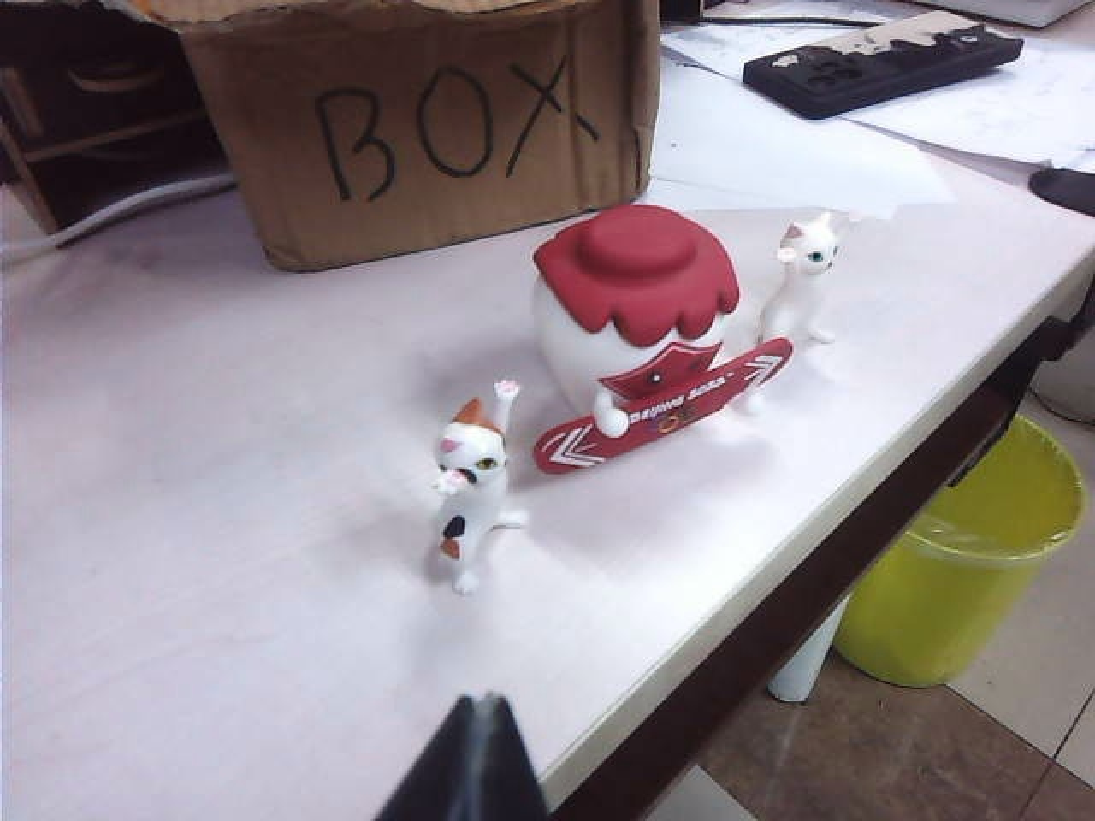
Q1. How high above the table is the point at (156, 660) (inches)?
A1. 0.0

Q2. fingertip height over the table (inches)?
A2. 4.0

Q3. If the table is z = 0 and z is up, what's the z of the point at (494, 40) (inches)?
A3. 3.4

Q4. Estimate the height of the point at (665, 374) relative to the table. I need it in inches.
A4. 1.6

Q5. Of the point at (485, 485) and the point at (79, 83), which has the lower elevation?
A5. point at (485, 485)

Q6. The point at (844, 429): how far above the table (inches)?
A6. 0.0

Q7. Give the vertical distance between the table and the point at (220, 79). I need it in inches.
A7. 3.4

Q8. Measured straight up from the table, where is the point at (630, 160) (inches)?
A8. 0.9

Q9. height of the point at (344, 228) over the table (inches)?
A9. 0.7

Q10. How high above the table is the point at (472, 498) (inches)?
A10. 1.3

